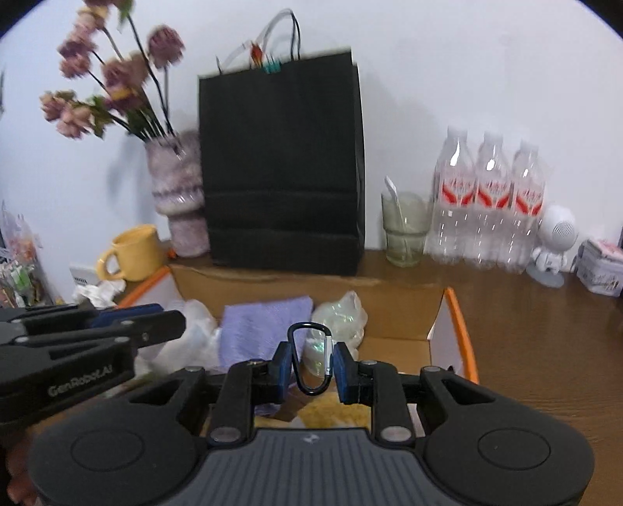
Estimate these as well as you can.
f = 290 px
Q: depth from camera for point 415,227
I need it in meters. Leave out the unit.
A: 0.444
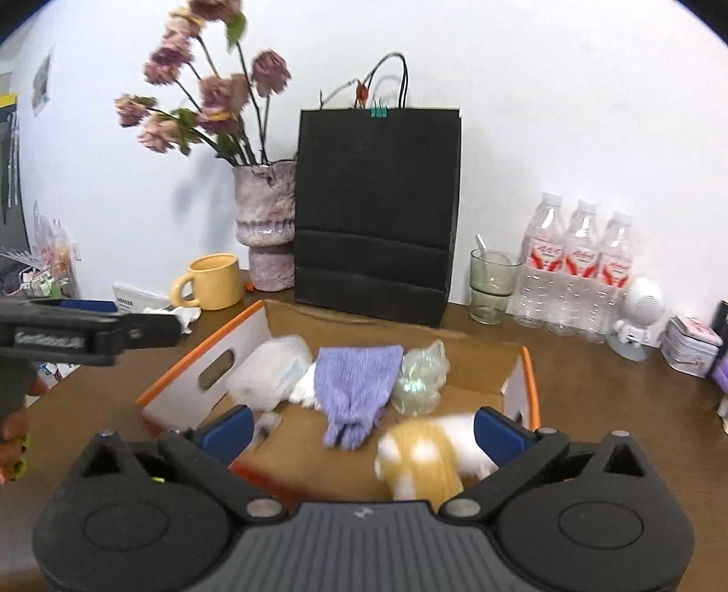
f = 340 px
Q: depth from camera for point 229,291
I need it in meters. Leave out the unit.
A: 0.564
